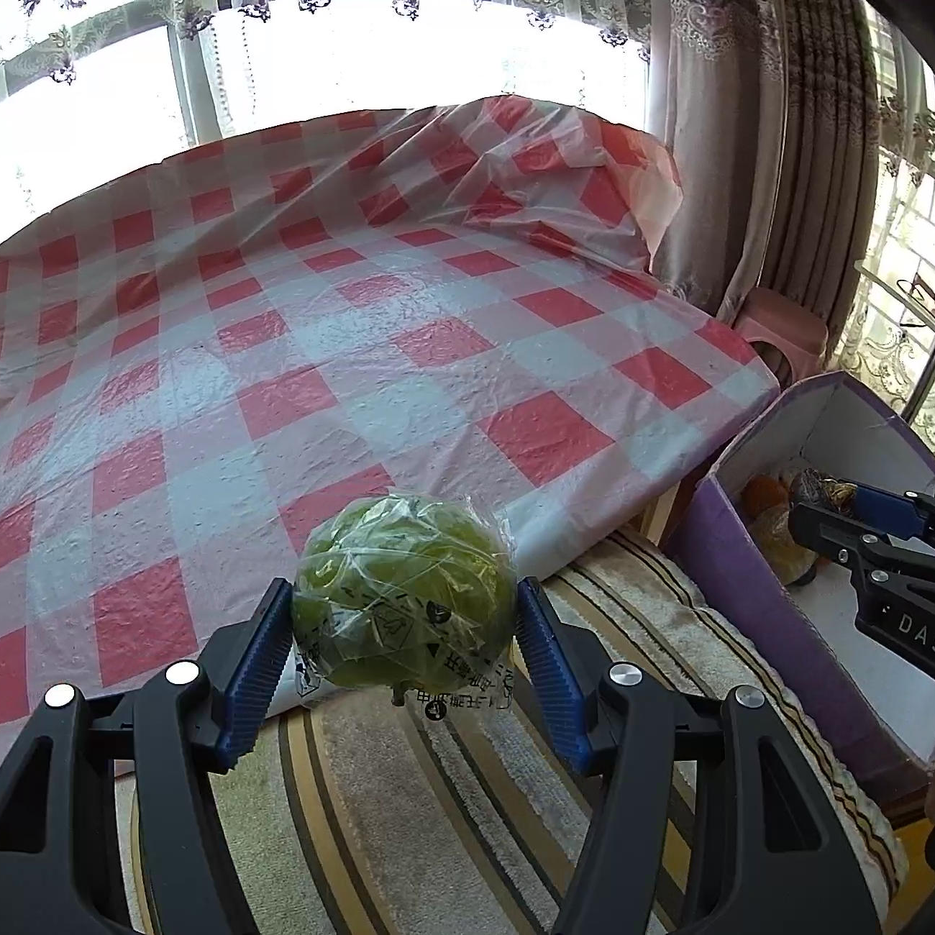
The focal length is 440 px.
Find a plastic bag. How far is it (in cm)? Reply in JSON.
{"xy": [405, 582], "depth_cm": 9.2}
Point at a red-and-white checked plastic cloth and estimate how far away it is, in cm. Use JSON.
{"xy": [78, 465], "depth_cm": 25.4}
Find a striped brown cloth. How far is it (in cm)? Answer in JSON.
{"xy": [365, 816], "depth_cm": 10.3}
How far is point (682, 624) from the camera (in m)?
0.152
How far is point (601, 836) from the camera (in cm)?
4.0
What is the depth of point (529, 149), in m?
0.364
